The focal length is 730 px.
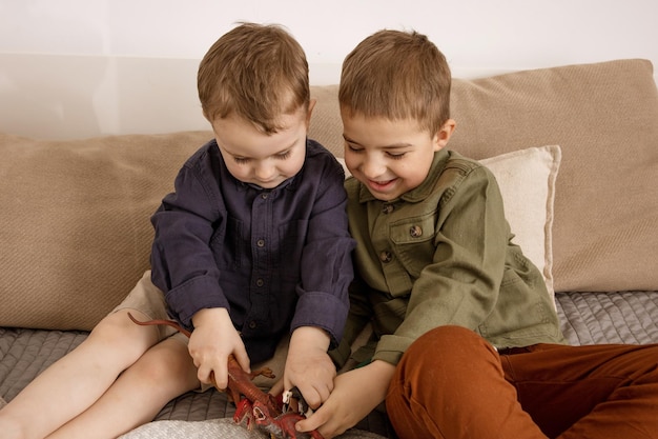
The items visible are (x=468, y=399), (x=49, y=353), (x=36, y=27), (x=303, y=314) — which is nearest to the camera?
(x=468, y=399)

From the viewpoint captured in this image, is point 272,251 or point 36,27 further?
point 36,27

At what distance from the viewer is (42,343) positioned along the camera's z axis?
1440mm

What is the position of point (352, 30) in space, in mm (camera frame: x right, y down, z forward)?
(60, -476, 1849)

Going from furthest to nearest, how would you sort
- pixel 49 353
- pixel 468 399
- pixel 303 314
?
1. pixel 49 353
2. pixel 303 314
3. pixel 468 399

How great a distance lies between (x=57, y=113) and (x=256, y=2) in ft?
1.88

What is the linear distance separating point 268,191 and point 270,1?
721 millimetres

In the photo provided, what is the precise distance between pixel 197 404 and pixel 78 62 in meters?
0.98

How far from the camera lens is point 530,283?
1293mm

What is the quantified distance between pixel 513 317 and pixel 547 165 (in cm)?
43

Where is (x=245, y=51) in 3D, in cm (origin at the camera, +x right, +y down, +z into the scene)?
(-13, -26, 114)

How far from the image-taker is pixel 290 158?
1.19 m

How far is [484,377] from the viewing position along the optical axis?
97 cm

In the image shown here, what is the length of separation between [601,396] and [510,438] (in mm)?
223

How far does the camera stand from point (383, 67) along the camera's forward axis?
1.17 meters

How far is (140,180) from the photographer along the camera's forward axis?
5.26ft

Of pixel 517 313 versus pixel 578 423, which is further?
pixel 517 313

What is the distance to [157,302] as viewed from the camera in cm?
133

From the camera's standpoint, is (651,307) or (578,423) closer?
(578,423)

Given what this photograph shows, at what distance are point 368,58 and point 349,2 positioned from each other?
706mm

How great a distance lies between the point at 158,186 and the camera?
1.60 meters

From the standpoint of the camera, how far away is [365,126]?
1.16m

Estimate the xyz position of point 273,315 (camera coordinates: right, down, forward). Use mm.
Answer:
(-99, 171, 1312)
